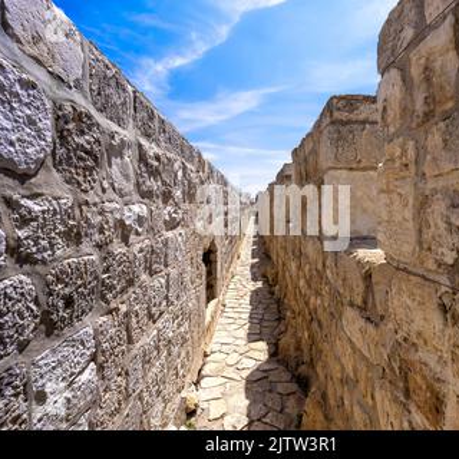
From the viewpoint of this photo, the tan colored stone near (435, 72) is 161 centimetres away.
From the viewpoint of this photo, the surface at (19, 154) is 152 centimetres away.
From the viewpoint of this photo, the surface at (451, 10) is 152 centimetres away.
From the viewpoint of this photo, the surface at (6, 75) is 146 centimetres away.
